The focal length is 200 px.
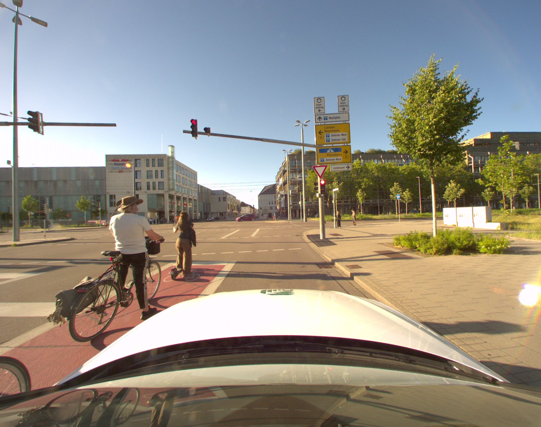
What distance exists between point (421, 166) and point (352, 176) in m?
56.9

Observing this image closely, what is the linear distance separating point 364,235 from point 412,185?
56629mm

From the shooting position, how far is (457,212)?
15216 millimetres

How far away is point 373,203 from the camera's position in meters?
68.0

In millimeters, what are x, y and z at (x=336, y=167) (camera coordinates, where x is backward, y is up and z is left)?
(-11096, 2445, -3411)

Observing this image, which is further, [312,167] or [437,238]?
[312,167]

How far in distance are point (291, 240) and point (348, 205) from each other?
200 feet

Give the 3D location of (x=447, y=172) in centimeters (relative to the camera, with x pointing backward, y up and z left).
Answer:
(-5916, 1138, -5065)

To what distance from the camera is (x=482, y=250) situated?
19.7ft

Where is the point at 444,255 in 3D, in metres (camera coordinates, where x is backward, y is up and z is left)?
(-6.01, -1.26, -5.07)

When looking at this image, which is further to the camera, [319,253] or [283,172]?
[283,172]

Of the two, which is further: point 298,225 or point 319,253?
point 298,225

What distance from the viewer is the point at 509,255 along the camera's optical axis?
551 cm

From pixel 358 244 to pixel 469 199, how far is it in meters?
88.7

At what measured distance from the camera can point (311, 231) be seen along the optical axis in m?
15.6

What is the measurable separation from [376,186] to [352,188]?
8938 mm

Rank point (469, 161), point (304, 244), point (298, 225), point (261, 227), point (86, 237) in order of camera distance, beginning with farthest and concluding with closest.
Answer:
point (469, 161) > point (298, 225) > point (261, 227) > point (86, 237) > point (304, 244)

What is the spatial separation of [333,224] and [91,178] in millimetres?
72222

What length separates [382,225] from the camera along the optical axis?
1833 cm

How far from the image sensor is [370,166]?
55569 millimetres

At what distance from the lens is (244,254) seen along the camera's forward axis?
24.9 feet

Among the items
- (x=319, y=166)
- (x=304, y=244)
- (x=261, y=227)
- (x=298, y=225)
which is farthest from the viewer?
(x=298, y=225)

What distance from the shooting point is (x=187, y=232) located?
202 inches
